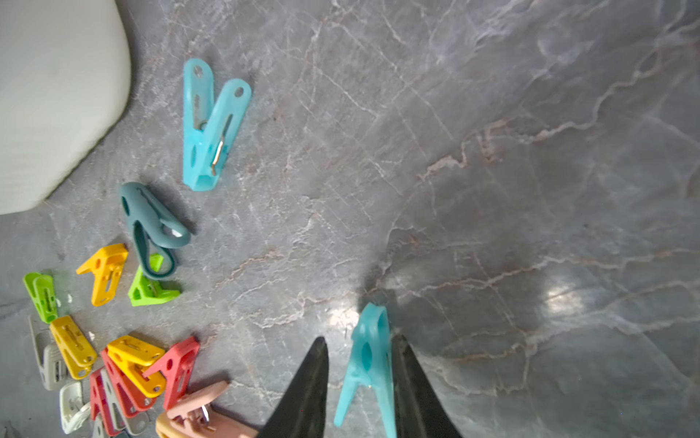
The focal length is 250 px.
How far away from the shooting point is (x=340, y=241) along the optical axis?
0.345 feet

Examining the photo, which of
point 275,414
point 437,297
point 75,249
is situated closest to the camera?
point 275,414

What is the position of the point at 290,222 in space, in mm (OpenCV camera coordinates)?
(-29, 4, 114)

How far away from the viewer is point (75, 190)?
0.192m

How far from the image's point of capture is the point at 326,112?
3.89 inches

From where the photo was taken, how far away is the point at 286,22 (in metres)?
0.100

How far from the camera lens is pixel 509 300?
0.272 feet

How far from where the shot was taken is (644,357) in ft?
0.233

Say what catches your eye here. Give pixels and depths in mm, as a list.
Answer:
- bench (530,190): 76 mm

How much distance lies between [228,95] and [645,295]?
0.155m

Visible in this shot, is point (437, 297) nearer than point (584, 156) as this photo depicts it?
No

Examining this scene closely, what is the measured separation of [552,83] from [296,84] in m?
0.088

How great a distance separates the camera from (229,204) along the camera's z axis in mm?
128

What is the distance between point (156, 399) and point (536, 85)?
0.297 m

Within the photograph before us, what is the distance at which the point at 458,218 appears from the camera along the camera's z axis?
8.5cm

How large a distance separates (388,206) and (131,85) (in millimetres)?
167

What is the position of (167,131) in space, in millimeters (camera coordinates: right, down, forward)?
(-106, -42, 139)

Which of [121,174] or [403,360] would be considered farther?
[121,174]
